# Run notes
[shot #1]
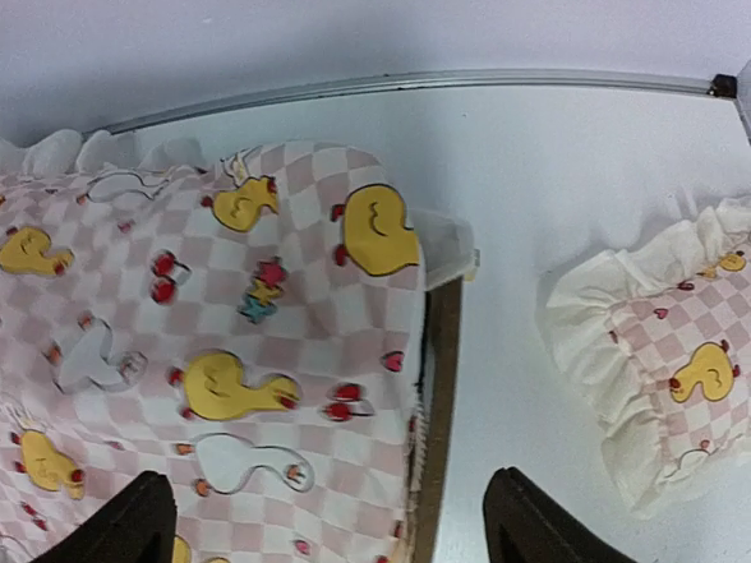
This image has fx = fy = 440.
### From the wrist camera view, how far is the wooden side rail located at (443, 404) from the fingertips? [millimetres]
111 millimetres

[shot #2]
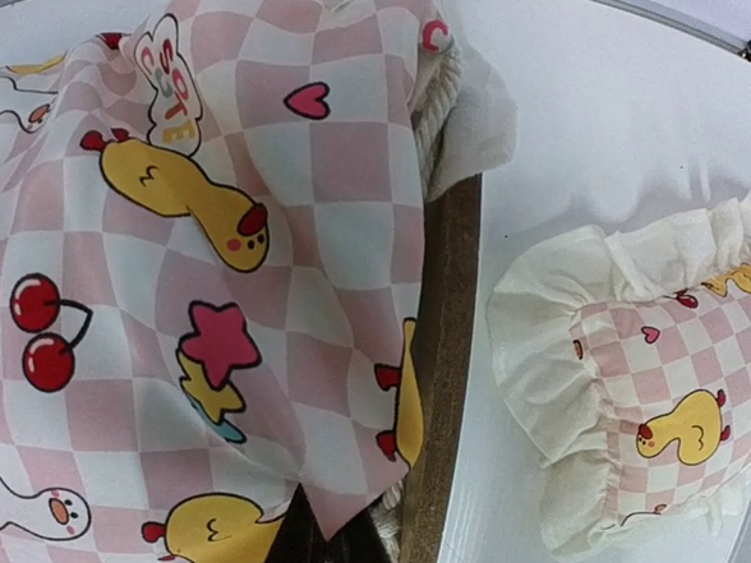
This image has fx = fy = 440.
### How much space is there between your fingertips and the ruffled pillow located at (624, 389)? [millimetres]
158 millimetres

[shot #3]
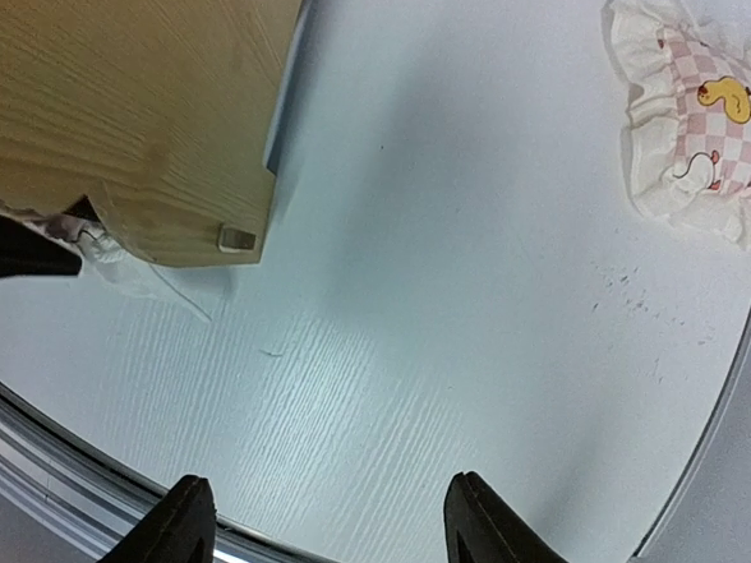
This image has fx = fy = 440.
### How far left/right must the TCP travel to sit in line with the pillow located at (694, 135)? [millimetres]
Right by 261 millimetres

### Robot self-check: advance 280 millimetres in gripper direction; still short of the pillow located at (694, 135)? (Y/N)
N

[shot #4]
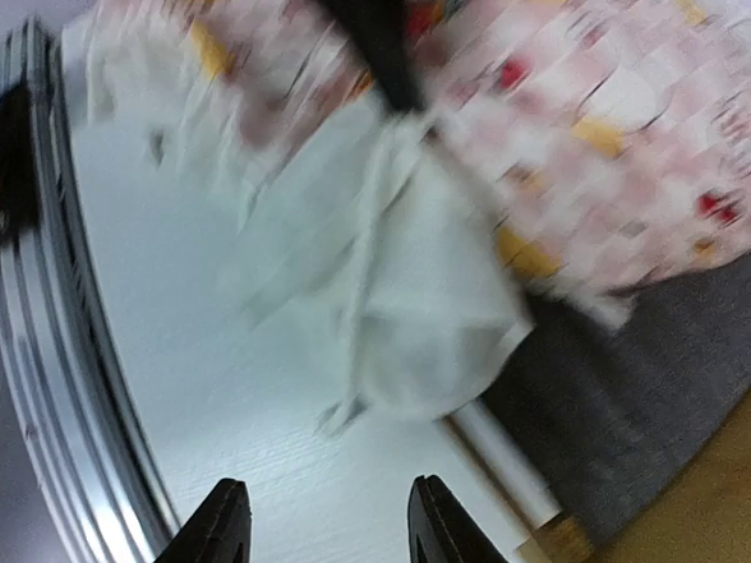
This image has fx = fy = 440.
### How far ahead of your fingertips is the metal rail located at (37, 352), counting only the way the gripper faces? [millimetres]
207 millimetres

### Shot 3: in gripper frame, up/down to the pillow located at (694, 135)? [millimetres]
Up by 76 millimetres

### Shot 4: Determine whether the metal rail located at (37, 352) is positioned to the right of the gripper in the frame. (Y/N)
N

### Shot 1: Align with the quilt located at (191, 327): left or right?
Left

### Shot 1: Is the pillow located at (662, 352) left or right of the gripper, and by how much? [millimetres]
Right by 211 millimetres

